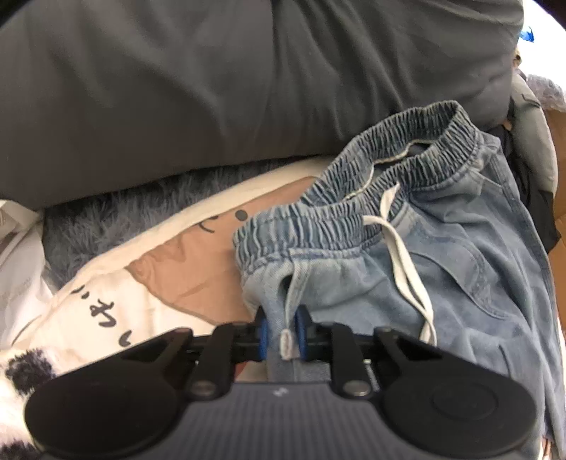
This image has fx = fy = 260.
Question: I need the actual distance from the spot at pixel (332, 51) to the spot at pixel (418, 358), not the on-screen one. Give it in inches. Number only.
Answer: 8.3

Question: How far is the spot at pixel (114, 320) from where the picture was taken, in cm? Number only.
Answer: 13.6

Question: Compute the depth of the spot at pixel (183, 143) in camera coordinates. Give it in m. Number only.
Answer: 0.163

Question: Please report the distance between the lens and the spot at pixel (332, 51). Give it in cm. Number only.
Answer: 16.3

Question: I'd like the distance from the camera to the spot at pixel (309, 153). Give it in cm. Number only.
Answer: 25.3

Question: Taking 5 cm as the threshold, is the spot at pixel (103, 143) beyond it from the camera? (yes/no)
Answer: yes

